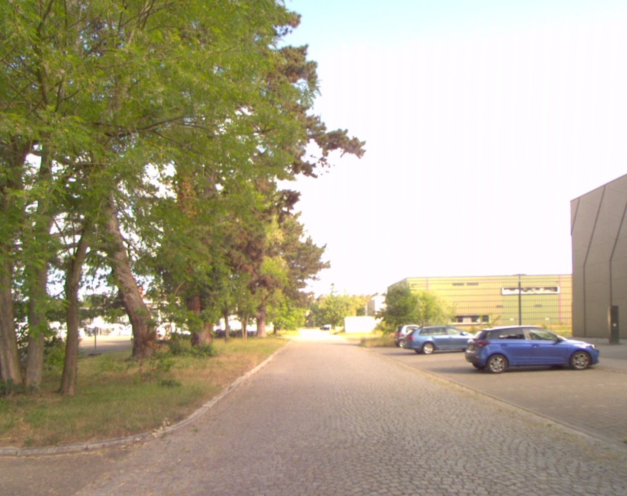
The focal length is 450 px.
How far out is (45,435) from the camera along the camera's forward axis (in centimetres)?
605

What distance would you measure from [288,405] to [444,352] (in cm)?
1753

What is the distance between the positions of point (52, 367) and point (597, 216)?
32.5 meters

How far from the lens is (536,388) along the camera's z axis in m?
11.4

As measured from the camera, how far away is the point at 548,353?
1384cm

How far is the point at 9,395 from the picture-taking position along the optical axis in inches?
311

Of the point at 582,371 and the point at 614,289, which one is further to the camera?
the point at 614,289

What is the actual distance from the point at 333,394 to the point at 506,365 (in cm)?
650

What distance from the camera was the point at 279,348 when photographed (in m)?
30.4

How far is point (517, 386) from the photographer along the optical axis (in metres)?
11.8

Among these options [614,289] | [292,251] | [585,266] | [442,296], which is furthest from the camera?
[442,296]

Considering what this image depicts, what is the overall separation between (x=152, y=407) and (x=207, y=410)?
1145 mm

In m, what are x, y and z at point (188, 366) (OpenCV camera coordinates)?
(-4.01, 3.79, 13.88)

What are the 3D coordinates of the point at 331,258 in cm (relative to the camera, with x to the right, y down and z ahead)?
(191, 133, 4914)

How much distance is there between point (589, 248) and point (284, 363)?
2371cm

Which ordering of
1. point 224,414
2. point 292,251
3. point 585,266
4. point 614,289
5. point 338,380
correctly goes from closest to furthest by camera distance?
point 224,414
point 338,380
point 614,289
point 585,266
point 292,251

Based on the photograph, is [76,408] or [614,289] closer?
[76,408]

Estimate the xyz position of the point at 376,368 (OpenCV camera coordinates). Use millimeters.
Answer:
(2417, 4649, 16746)

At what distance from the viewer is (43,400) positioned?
8460 mm

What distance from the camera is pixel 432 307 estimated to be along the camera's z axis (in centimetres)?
6991

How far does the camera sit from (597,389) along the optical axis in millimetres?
10886

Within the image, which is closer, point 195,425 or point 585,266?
point 195,425

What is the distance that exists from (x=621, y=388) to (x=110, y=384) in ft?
43.4
